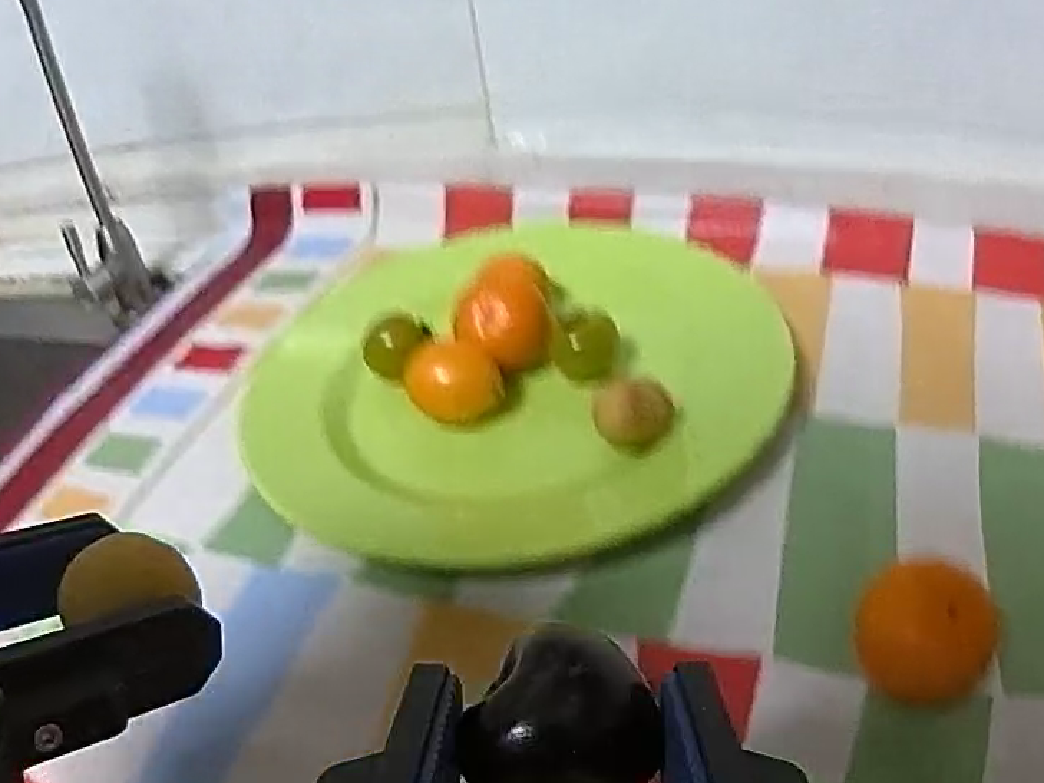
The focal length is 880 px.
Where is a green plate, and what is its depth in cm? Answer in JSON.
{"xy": [343, 458], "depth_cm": 32.7}
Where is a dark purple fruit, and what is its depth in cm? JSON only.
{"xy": [565, 736], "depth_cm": 10.6}
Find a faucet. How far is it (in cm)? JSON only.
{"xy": [119, 277], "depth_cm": 47.7}
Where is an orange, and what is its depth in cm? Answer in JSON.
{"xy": [924, 627], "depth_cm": 21.2}
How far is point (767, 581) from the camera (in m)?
0.267
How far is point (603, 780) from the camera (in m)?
0.107
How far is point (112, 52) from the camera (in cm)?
49.2
